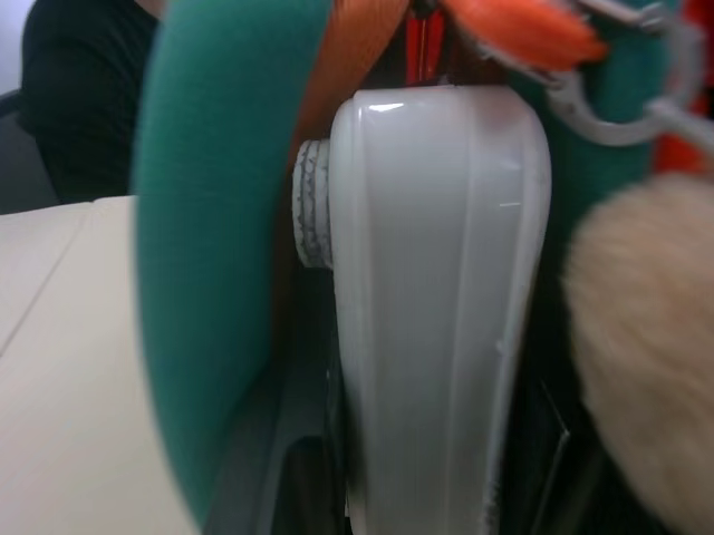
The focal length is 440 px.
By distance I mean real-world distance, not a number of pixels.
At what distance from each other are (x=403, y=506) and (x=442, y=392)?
2.5 cm

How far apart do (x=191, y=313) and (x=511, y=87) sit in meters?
0.059

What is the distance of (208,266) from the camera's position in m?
0.066

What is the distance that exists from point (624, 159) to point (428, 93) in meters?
0.028

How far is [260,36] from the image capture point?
0.194 ft

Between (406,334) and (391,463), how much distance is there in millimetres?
24

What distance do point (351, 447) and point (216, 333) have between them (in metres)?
0.028

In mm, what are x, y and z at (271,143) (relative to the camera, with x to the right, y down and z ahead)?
(-13, -19, 64)

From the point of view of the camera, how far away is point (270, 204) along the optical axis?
6.6cm

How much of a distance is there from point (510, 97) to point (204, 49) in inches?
1.68

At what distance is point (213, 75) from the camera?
0.197 ft

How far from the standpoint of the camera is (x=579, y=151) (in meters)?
0.061

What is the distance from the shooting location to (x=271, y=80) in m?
0.062

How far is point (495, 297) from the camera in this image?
6.1 cm

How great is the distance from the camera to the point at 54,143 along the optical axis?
31.50 inches

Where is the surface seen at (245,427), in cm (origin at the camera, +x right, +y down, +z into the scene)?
(-1.5, 2.2, 6.0)

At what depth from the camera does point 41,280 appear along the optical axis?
0.396 m

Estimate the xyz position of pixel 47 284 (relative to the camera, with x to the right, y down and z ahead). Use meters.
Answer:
(-0.278, 0.014, 0.390)
